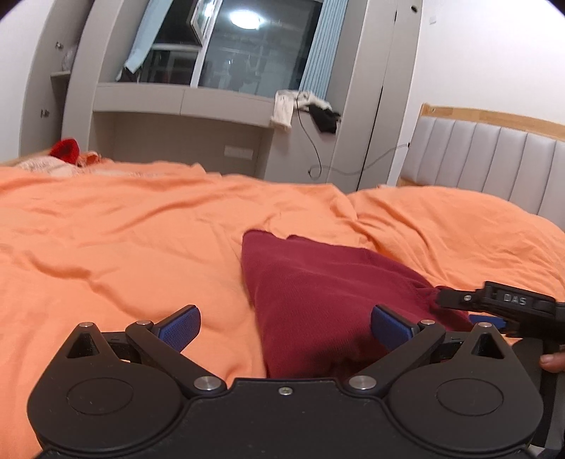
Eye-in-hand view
Estimate the camera's range to the point at (238, 70). Use centimeters.
=> The depth is 211.9 cm.
Is the orange bed cover at pixel (124, 247) further back in the scene than the padded headboard at pixel (494, 159)? (yes/no)
=> no
Tell me how far into the scene the point at (274, 17) sits, measured from the camera. Use centimeters.
=> Estimated at 193.6 cm.
Camera distance of the point at (124, 274), in centimeters?
=> It's about 22.4 cm away.
How far away does the point at (152, 255) sit from the point where this was shot, in centimeters?
=> Depth: 28.3 cm.
Estimate the camera's range to the point at (319, 193). Use centimeters.
=> 68.6 cm, roughly.
The point at (419, 401) is how far from the camera, in centimeters?
=> Roughly 5.1 cm.
